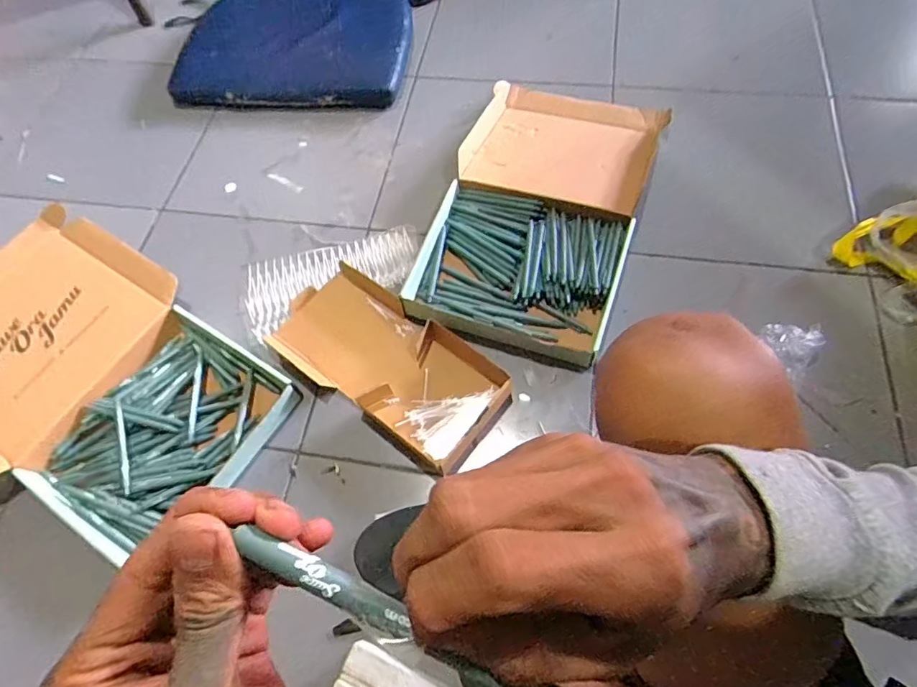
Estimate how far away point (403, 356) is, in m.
0.78
